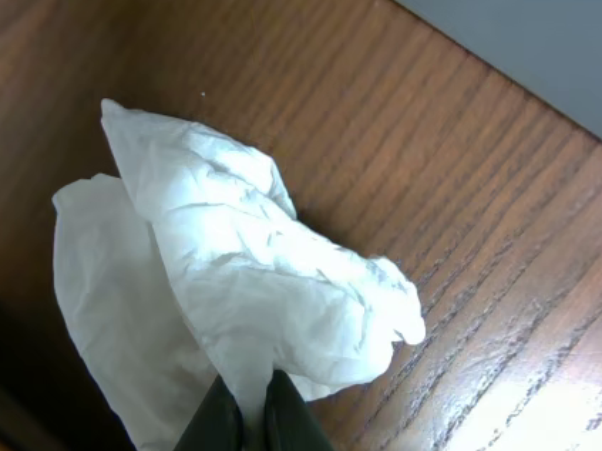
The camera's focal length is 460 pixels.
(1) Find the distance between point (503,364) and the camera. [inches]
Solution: 4.3 in.
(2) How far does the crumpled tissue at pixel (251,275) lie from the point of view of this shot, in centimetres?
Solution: 8.7 cm.
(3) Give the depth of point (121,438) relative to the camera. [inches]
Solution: 4.5 in.
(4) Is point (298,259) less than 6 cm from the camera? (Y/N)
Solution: N.
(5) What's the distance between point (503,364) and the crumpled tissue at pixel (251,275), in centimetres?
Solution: 6.4 cm.
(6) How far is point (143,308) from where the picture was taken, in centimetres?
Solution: 9.3 cm.
